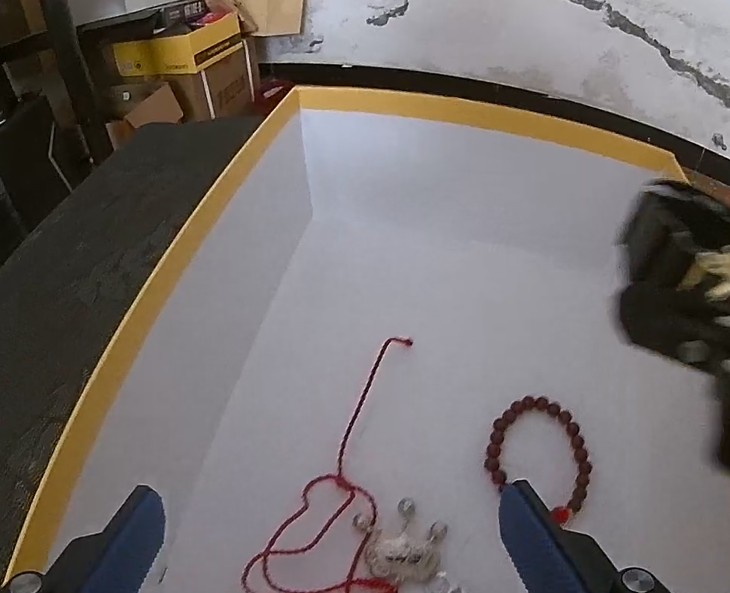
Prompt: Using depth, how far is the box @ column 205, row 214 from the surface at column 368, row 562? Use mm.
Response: 171 millimeters

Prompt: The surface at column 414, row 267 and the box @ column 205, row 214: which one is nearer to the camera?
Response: the box @ column 205, row 214

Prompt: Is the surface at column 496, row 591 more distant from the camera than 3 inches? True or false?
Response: true

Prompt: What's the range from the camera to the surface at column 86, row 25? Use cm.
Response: 87.4 centimeters

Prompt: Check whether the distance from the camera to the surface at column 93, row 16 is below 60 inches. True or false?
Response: true

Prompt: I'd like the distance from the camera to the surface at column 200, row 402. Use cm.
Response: 20.5 centimeters

